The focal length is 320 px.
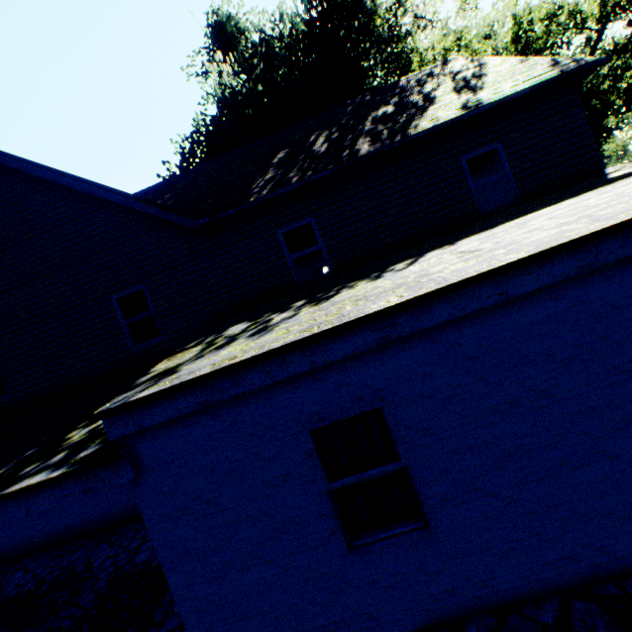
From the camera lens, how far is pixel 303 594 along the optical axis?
3.57 m

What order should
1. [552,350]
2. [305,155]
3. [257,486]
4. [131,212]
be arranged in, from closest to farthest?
1. [552,350]
2. [257,486]
3. [131,212]
4. [305,155]

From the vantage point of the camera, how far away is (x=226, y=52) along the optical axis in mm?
21967

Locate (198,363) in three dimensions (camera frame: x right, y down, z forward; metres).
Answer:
(-1.48, 0.60, 4.00)

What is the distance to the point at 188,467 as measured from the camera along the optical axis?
11.9ft

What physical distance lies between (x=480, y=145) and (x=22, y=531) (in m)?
16.7

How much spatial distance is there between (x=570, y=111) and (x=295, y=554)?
1091cm

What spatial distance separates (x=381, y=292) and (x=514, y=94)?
7175 millimetres

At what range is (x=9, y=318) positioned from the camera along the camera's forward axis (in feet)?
30.0

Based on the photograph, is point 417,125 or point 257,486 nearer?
point 257,486

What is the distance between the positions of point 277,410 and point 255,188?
7148mm

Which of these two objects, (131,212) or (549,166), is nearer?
(549,166)

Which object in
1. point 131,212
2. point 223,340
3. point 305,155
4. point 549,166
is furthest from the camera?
point 305,155

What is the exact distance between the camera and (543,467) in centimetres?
331

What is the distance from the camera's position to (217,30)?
70.0 feet

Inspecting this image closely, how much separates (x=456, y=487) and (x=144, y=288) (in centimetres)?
866

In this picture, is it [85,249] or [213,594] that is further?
[85,249]

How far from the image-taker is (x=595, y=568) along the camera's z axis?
3.31 m

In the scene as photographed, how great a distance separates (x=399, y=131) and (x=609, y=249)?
6.71 meters

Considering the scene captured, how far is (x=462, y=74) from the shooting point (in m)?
10.4

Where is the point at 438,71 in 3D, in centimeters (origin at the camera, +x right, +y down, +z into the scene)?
(457, -911, 1185)

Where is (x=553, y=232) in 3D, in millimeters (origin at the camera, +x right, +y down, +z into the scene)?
(2697, -949, 3607)

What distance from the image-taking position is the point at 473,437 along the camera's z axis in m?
3.36
